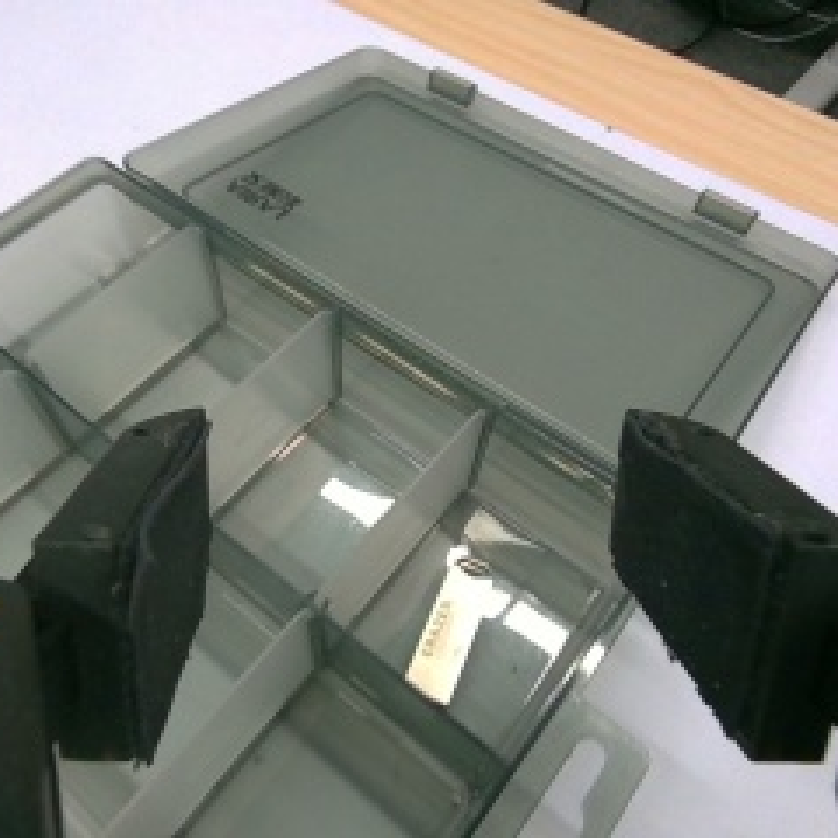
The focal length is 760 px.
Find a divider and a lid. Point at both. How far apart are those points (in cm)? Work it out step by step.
Divider: at (441, 480), depth ≈ 18.2 cm
Lid: at (612, 295), depth ≈ 24.6 cm
Difference in the image plane ≈ 8.4 cm
Depth difference = 24.6 - 18.2 = 6.4 cm
Total distance = √(difference in the image plane² + depth difference²) = √(8.4² + 6.4²) = 10.6 cm
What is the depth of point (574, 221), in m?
0.265
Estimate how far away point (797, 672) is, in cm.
7.0
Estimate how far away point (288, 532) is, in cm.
20.6
